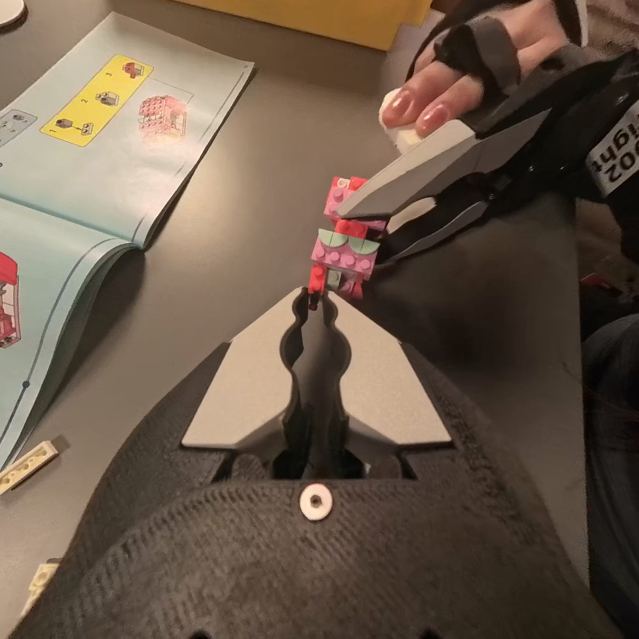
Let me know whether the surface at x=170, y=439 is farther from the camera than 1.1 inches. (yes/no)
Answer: yes
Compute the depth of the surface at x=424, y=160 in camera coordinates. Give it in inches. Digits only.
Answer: 4.6
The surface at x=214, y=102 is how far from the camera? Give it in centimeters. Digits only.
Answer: 21.4
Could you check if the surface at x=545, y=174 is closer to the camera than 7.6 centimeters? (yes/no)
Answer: no
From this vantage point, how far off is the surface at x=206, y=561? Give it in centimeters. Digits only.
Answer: 4.3
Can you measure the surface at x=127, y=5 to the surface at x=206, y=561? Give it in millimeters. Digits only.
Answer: 391
